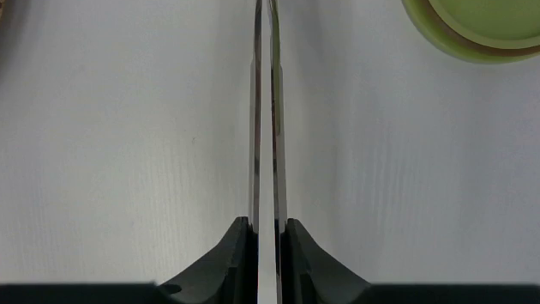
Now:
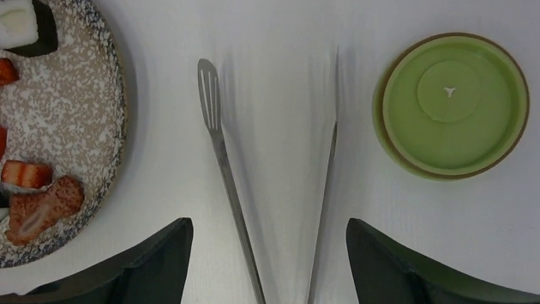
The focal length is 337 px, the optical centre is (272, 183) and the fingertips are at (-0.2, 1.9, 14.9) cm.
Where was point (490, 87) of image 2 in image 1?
out of view
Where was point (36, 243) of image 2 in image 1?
out of view
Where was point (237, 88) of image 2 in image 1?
out of view
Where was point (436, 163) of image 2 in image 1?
[485, 29]
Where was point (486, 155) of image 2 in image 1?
out of view
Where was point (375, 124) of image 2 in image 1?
out of view
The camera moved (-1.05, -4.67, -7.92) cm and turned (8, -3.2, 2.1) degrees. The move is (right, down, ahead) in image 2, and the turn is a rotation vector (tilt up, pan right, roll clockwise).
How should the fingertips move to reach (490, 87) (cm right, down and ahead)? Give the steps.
In image 1: out of view, so can't triangulate
Depth by eye ~ 25.2 cm
Right of the camera ~ 16.6 cm
Down from the camera ~ -7.3 cm
Offset = (right, down, depth) - fingertips = (16.6, -7.3, 25.2) - (-0.2, 1.9, 14.9) = (16.8, -9.2, 10.3) cm
Between the fingers? no
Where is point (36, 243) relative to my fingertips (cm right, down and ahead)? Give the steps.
In image 1: out of view, so can't triangulate
Depth by eye ~ 29.5 cm
Right of the camera ~ -21.0 cm
Down from the camera ~ 5.3 cm
Offset = (right, down, depth) - fingertips = (-21.0, 5.3, 29.5) - (-0.2, 1.9, 14.9) = (-20.8, 3.4, 14.6) cm
Between the fingers? no
